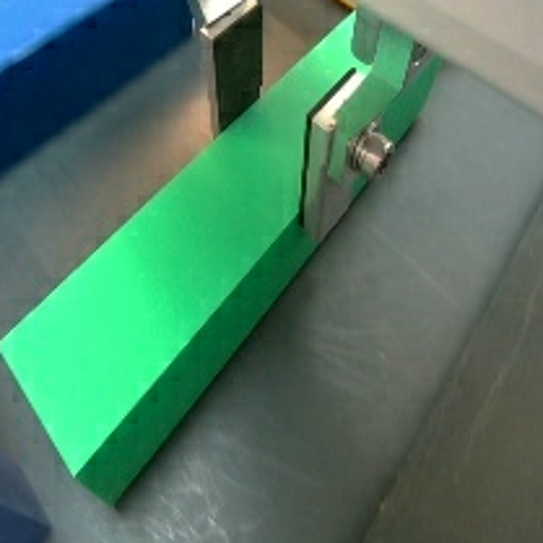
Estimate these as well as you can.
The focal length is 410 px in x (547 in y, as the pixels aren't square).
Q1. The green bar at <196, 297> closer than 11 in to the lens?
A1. yes

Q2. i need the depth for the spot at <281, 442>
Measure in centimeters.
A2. 14.5 cm

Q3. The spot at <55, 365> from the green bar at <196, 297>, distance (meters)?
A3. 0.044 m

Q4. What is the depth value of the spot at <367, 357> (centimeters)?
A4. 16.1 cm

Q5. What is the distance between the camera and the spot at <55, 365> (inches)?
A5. 4.7 in

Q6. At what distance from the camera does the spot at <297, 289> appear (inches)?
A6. 6.7 in

